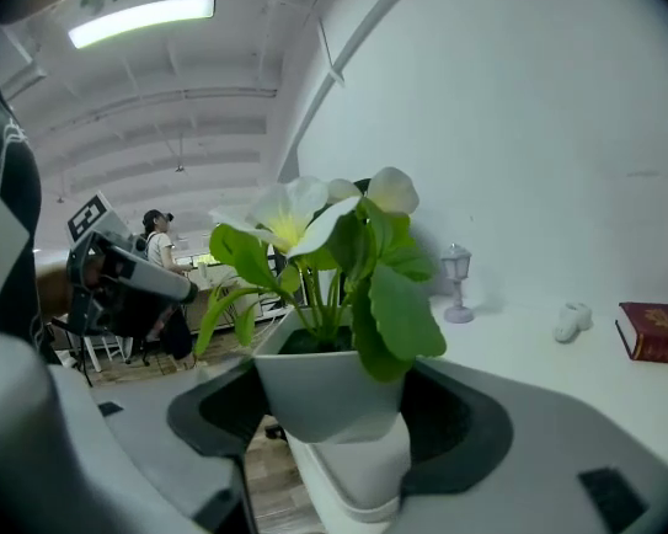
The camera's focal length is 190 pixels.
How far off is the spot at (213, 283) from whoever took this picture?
2120 mm
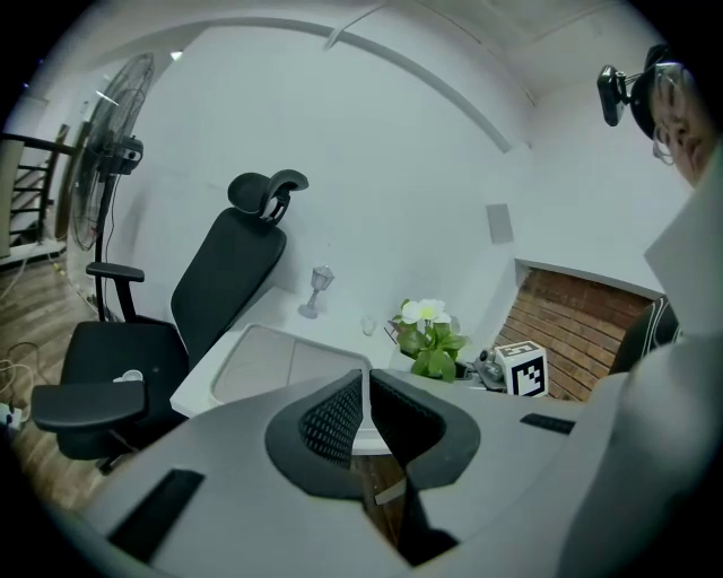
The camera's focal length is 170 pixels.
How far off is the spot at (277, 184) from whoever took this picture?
315 mm
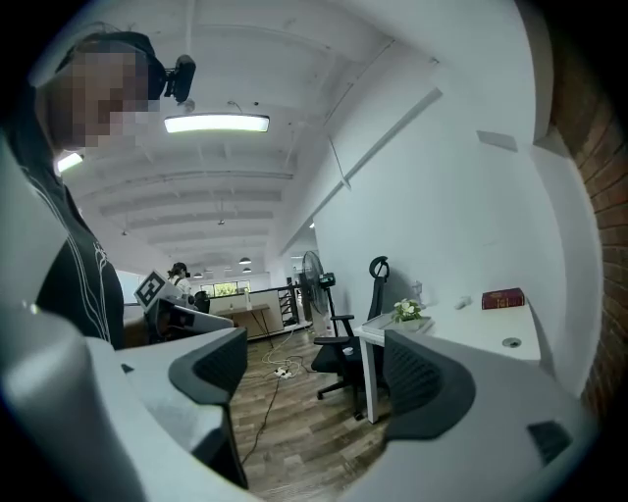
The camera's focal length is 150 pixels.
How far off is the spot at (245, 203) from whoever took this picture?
3633 mm
